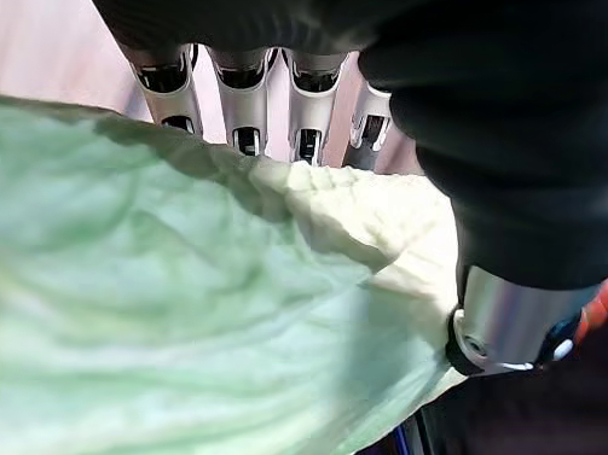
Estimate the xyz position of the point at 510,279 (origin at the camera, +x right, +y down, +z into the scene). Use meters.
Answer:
(0.038, 0.010, 0.073)

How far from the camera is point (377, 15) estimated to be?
5.5 centimetres

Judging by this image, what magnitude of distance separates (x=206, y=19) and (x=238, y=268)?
6.2 centimetres

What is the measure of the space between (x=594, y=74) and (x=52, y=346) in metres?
0.11

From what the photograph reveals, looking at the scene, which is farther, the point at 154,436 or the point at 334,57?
the point at 334,57

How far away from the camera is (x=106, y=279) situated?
96 mm

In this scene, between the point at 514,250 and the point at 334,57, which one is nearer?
the point at 514,250

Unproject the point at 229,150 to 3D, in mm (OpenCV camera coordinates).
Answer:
(-26, -26, 129)

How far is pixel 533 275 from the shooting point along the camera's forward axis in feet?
0.23

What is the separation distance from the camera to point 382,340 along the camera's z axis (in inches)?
4.13

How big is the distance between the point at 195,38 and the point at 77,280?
0.214 ft

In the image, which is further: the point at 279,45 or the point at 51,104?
the point at 51,104

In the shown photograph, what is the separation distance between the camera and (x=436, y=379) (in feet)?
0.35

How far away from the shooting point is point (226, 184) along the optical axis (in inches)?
4.62

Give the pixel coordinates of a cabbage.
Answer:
[128, 321]

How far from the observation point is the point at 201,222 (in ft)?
0.36

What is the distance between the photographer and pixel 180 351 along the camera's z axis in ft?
0.32

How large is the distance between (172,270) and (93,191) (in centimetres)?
3.4
